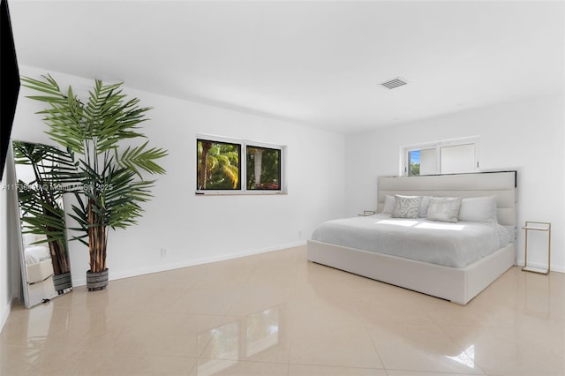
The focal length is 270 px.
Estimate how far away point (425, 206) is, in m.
4.297
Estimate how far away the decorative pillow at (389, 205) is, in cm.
473.4
